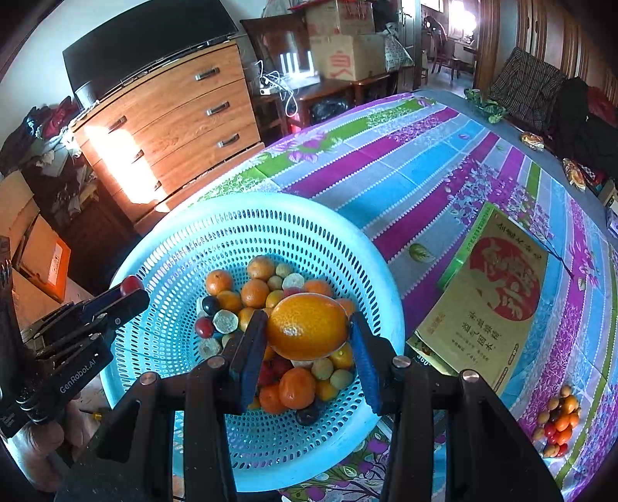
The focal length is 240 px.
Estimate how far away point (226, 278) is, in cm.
32.8
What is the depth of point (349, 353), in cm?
23.5
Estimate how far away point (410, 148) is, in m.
0.520
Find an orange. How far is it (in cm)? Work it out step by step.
Pixel: (306, 326)
Edge pixels: (267, 326), (348, 326)
Apparent span = 348 - 267 = 81 px
True span ≈ 3.8 cm
Distance from the camera = focal length × true span / apparent span = 240 × 3.8 / 81 = 11.3 cm
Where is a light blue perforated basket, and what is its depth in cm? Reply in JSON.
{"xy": [185, 231], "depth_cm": 30.0}
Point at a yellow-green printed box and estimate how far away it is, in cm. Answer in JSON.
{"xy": [491, 301], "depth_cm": 19.3}
